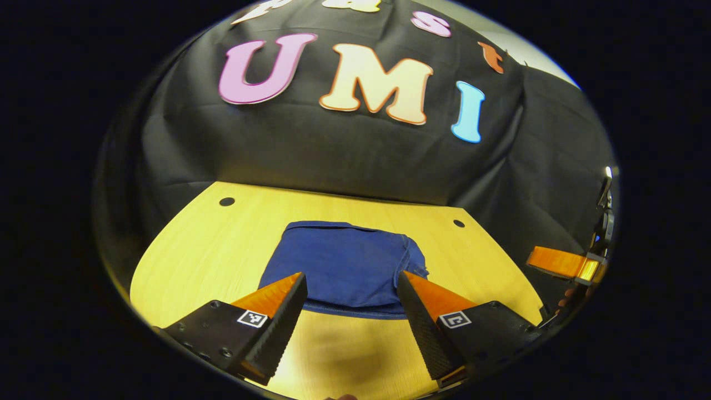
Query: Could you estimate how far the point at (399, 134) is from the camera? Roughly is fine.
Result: 494 millimeters
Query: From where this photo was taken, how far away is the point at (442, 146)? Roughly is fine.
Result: 530 millimeters
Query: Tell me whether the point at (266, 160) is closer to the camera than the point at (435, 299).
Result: No
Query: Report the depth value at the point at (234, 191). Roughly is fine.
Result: 521 millimeters
